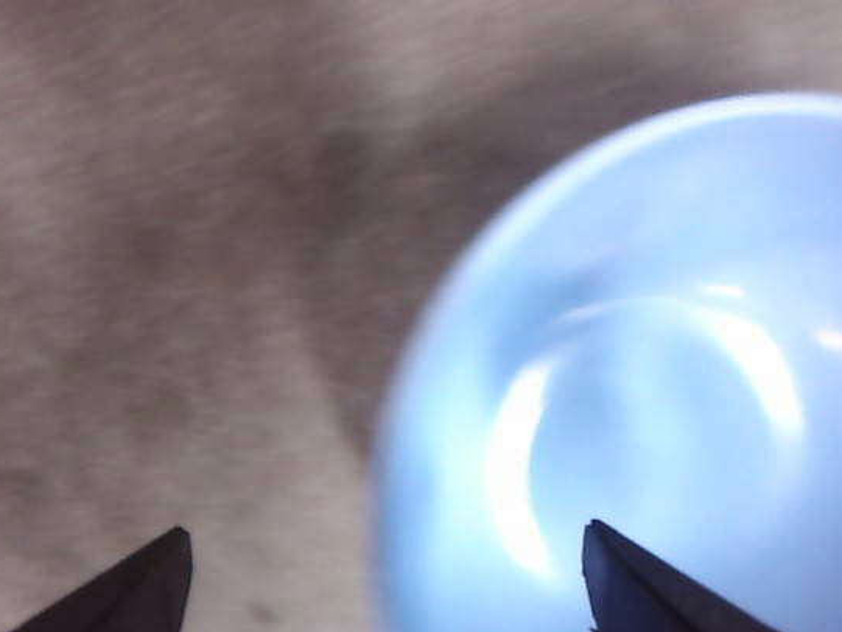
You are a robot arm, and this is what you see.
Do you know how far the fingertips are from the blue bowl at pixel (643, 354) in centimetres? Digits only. 6.9
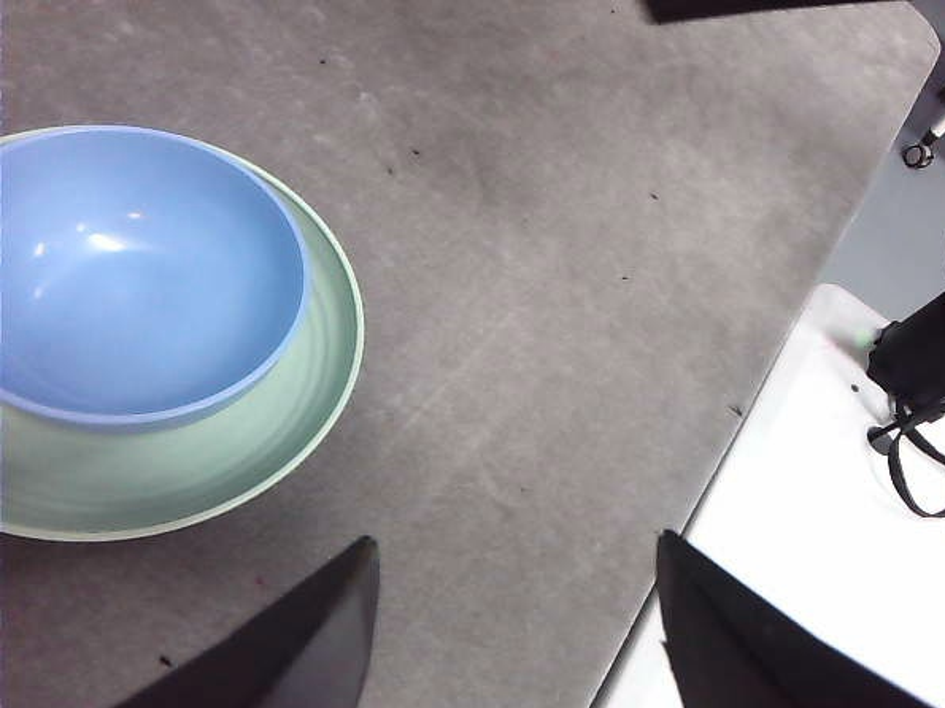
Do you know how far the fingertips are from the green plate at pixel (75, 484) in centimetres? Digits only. 21.2
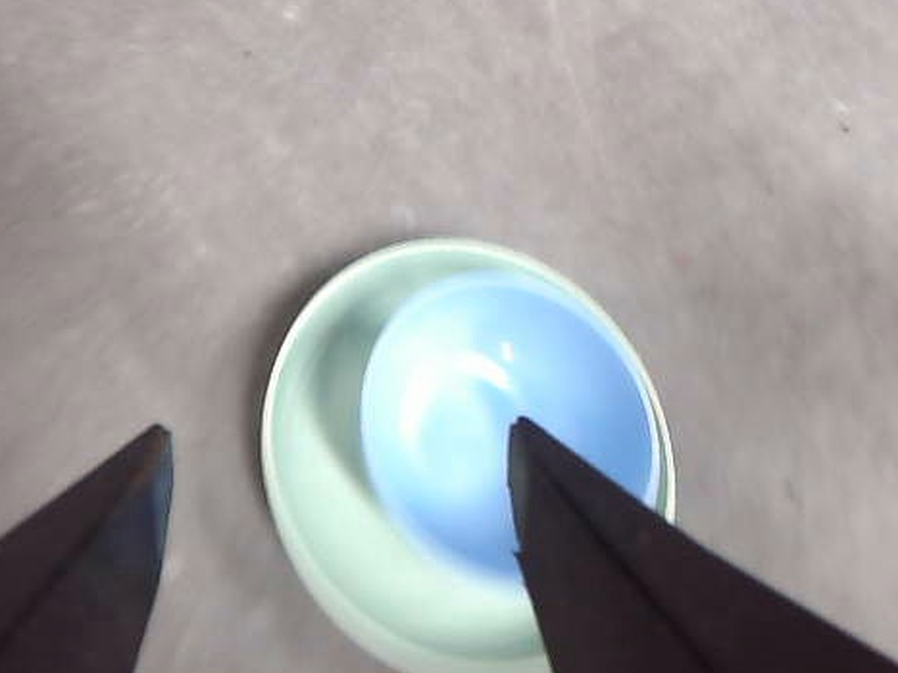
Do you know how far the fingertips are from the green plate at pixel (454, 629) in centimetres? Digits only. 30.6
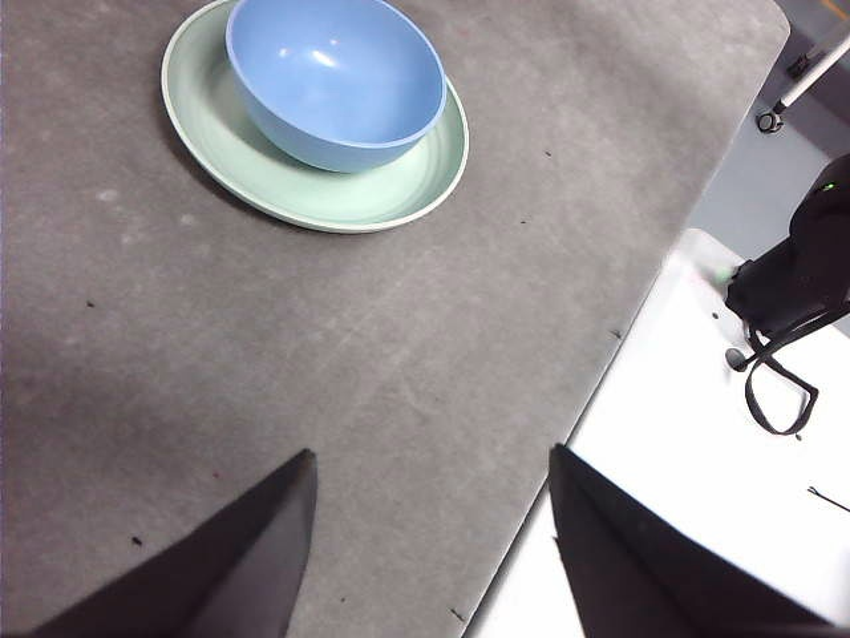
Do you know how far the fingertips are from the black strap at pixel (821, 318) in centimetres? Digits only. 40.6
